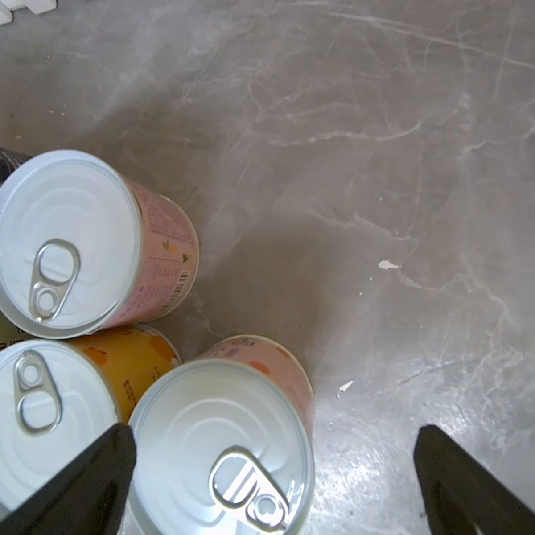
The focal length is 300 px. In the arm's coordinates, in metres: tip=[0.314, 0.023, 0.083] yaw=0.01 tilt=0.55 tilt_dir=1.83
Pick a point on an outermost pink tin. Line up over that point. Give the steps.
Outermost pink tin: pixel (221, 417)
Going straight down, the gripper lands at: (278, 417)
Offset right in the picture ≈ -0.022 m
Offset up in the picture ≈ -0.001 m
Picture right, in the arm's axes = (cos(yaw), sin(yaw)) = (cos(0.01), sin(0.01)) = (1.000, 0.010)
Picture up, in the arm's axes = (-sin(yaw), cos(yaw)) = (-0.010, 1.000)
Move = offset right × picture right + offset up × picture up = -0.022 × (1.000, 0.010) + (-0.001) × (-0.010, 1.000) = (-0.022, -0.001) m
Target = tip + move = (0.314, 0.023) + (-0.022, -0.001) = (0.292, 0.022) m
Distance to move = √((-0.022)² + (-0.001)²) = 0.022 m
Lined up before moving (within 0.02 m)? 0.022 ≥ 0.02, so no
